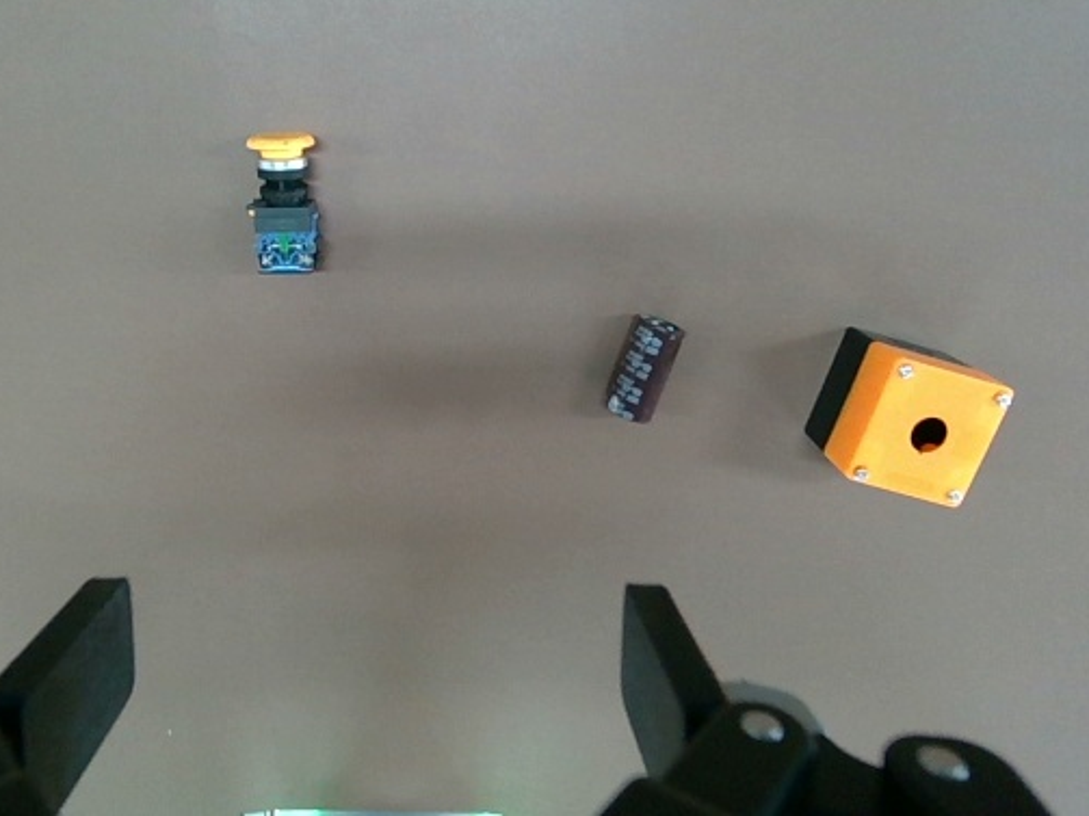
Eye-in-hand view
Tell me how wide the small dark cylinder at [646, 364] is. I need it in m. 0.033m
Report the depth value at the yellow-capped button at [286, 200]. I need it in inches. 19.0in
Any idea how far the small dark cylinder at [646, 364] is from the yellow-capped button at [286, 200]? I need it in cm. 23.4cm
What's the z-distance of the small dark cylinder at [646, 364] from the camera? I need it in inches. 19.8in
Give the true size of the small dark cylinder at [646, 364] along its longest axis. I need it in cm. 6.5cm
